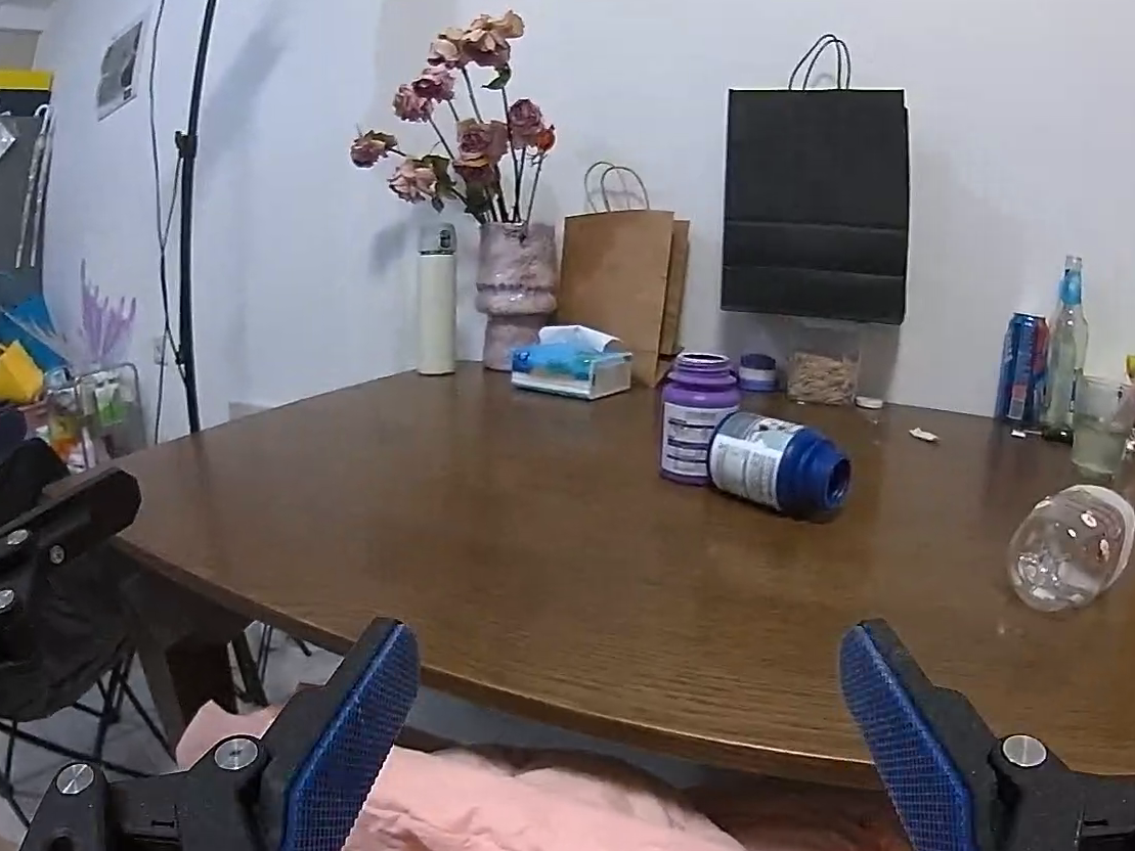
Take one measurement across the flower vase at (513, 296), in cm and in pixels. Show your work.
Physical span ~ 12.3 cm
Opposite edges: (477, 295), (555, 298)
Span in pixels = sqrt((555 - 477)**2 + (298 - 295)**2) = 78 px
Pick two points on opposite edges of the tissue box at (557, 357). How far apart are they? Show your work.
Physical span ~ 15.5 cm
Opposite edges: (517, 350), (630, 371)
Span in pixels = sqrt((630 - 517)**2 + (371 - 350)**2) = 115 px
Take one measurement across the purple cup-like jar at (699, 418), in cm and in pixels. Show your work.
Physical span ~ 10.3 cm
Opposite edges: (698, 484), (702, 353)
Span in pixels = sqrt((702 - 698)**2 + (484 - 353)**2) = 131 px
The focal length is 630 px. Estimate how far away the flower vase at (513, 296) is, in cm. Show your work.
Distance from the camera = focal length * physical span / span in pixels = 630 * 12.3 / 78 = 99.3 cm
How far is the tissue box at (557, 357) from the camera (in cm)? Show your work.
Distance from the camera = focal length * physical span / span in pixels = 630 * 15.5 / 115 = 84.9 cm
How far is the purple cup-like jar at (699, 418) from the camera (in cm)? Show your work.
Distance from the camera = focal length * physical span / span in pixels = 630 * 10.3 / 131 = 49.5 cm
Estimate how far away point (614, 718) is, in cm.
23.3
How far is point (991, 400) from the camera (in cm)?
85.7
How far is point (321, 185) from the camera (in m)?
1.139
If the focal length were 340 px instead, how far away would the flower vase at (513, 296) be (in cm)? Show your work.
Distance from the camera = focal length * physical span / span in pixels = 340 * 12.3 / 78 = 53.6 cm
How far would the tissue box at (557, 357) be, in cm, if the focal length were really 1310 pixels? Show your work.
Distance from the camera = focal length * physical span / span in pixels = 1310 * 15.5 / 115 = 176.6 cm
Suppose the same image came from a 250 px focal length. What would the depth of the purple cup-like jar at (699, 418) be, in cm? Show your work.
Distance from the camera = focal length * physical span / span in pixels = 250 * 10.3 / 131 = 19.7 cm
